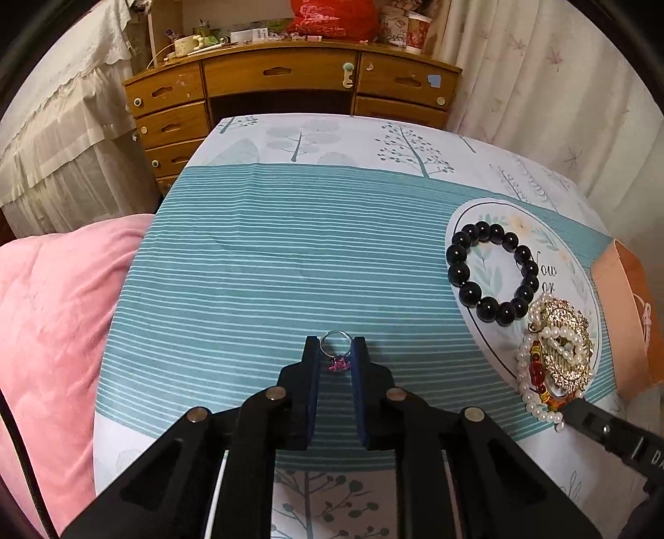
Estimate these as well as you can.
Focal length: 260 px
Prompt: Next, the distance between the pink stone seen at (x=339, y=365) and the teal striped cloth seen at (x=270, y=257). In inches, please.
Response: 3.1

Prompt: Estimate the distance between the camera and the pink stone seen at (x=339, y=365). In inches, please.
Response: 5.0

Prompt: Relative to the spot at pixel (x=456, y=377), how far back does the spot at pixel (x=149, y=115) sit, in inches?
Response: 19.2

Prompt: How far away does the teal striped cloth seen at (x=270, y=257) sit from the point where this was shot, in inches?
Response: 6.3

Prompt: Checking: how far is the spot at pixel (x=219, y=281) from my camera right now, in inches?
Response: 5.8

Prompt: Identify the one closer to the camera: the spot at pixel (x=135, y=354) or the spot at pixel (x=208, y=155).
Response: spot at pixel (x=135, y=354)

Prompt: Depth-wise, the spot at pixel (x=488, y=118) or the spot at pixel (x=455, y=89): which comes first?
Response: spot at pixel (x=488, y=118)

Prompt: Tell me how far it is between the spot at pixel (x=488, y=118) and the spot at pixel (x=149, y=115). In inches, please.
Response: 44.6

